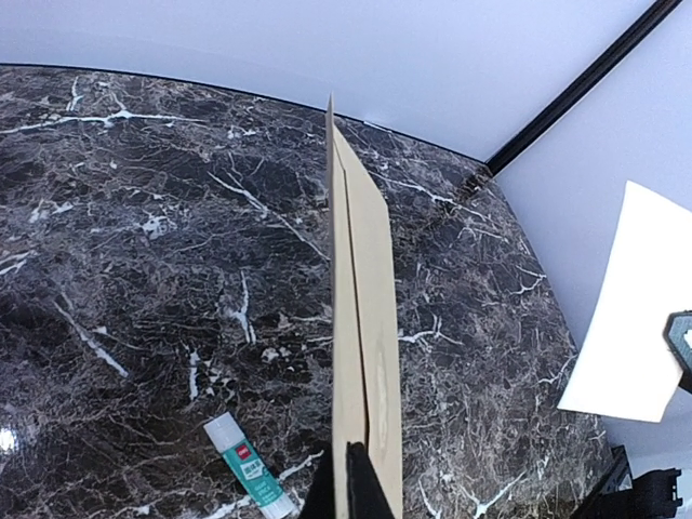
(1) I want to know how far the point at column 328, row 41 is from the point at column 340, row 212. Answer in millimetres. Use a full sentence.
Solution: Measured in 3D, the distance from the point at column 328, row 41 to the point at column 340, row 212 is 476 millimetres.
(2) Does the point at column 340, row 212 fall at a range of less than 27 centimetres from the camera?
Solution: yes
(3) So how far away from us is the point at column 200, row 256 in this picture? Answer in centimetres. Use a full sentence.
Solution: The point at column 200, row 256 is at a depth of 32.6 centimetres.
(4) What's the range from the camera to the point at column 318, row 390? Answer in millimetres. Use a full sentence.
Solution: The range from the camera to the point at column 318, row 390 is 318 millimetres.
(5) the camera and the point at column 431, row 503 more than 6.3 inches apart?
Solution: yes
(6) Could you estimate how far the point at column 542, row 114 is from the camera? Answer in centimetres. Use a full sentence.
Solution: The distance from the camera to the point at column 542, row 114 is 72.4 centimetres.
